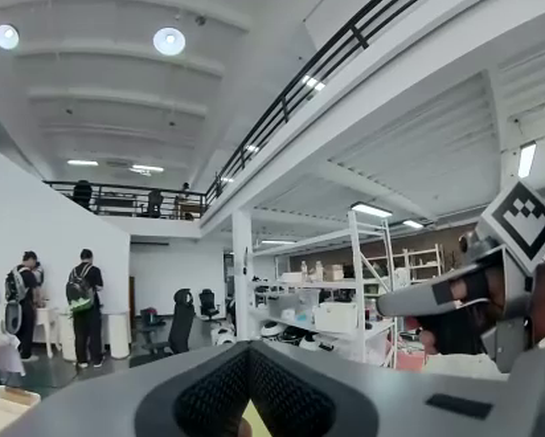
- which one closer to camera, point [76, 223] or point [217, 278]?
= point [76, 223]
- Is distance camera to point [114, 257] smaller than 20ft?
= yes
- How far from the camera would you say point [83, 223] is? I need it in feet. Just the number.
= 8.4
